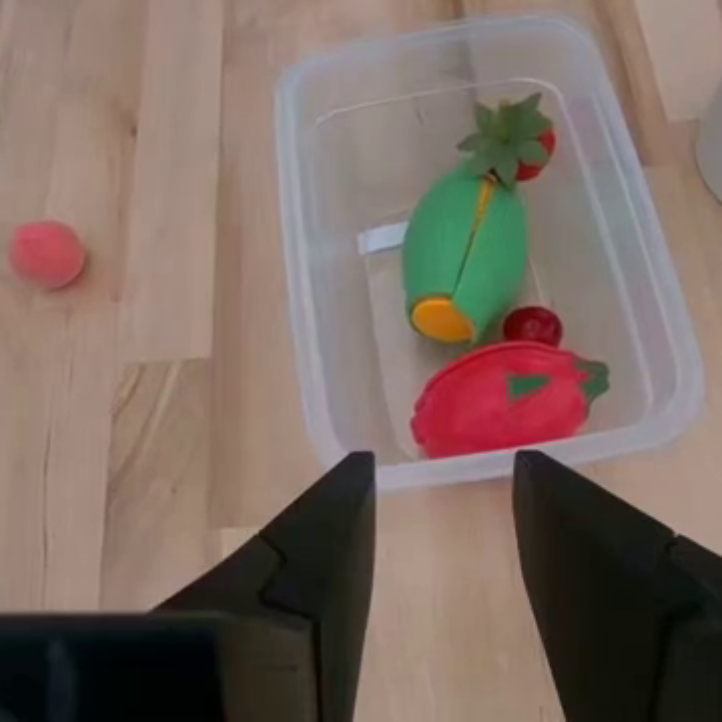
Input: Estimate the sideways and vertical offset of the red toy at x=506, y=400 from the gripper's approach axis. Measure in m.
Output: right by 0.029 m, down by 0.038 m
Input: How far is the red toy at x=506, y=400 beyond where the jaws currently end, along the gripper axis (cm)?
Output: approximately 11.9 cm
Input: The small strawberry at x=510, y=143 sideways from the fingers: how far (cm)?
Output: right by 3.6 cm
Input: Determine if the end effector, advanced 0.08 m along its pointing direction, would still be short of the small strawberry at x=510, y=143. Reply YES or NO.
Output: YES
